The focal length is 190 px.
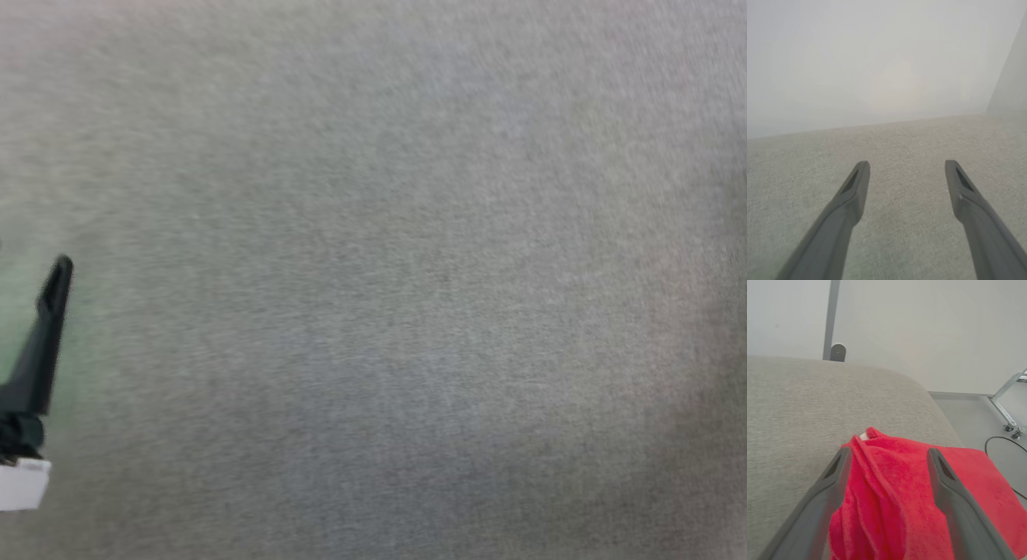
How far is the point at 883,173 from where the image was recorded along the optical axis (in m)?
0.226

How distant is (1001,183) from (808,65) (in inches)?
16.51

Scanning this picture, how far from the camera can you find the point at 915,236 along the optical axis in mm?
164

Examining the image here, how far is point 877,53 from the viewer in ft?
1.478

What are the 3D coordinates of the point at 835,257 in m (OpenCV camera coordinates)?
(-0.017, 0.038, 0.065)

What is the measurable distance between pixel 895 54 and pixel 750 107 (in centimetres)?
34.1

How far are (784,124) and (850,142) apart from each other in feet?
0.876

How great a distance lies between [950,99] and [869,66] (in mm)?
298

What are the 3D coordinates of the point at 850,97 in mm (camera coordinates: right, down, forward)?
(-90, -107, 490)

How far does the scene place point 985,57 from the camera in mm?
571

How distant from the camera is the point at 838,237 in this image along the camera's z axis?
6.9 cm

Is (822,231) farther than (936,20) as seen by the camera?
No

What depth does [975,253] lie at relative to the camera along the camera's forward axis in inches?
2.44

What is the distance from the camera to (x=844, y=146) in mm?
273

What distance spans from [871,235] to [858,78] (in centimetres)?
38.5

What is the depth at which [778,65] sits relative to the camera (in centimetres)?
39.8

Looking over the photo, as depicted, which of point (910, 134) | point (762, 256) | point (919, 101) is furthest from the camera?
point (919, 101)

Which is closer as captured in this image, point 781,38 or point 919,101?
point 781,38

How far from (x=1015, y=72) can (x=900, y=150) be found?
67.5cm

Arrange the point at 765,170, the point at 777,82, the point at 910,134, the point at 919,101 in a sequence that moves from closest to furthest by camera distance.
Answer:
the point at 765,170 < the point at 910,134 < the point at 777,82 < the point at 919,101

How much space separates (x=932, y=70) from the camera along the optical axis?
52.9 centimetres

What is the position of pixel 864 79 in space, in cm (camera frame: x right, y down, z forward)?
(-5.5, -15.1, 47.5)

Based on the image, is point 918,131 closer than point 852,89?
Yes
